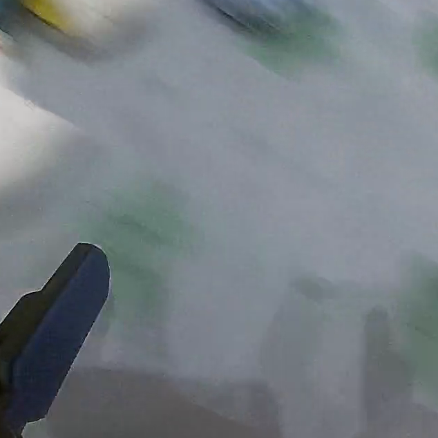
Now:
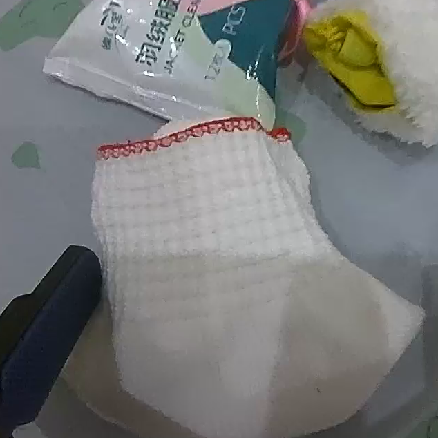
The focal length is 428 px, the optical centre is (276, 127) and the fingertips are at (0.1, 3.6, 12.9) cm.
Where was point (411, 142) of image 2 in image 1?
[90, 49]
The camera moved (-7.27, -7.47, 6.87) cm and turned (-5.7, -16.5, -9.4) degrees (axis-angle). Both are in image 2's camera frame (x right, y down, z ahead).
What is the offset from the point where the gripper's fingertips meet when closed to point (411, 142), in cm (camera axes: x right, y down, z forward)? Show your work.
Same point in image 1: (90, 49)
Lens distortion: too large to triangulate
Estimated depth ≈ 13.5 cm
Right of the camera = (x - centre x) * depth / focal length = (411 - 276) * 13.5 / 428 = 4.3 cm
Down from the camera = (y - centre y) * depth / focal length = (142 - 127) * 13.5 / 428 = 0.5 cm
Offset = (right, down, depth) - fingertips = (4.3, 0.5, 13.5) - (0.1, 3.6, 12.9) = (4.2, -3.1, 0.6) cm
Would the fingertips close on that exact spot? no
